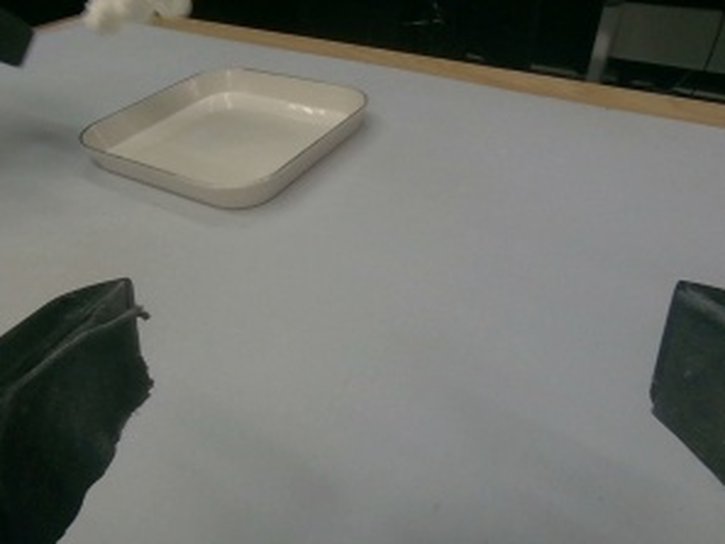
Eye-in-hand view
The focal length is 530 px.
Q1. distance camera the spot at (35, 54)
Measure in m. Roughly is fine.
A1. around 0.53 metres

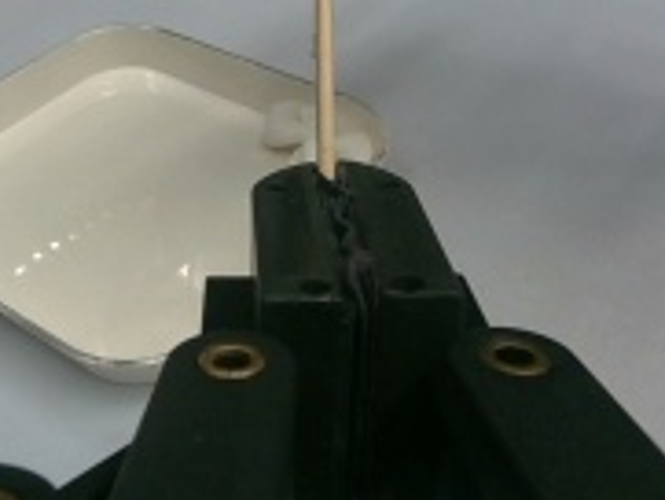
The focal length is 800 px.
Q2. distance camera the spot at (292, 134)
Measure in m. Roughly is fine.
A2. around 0.31 metres

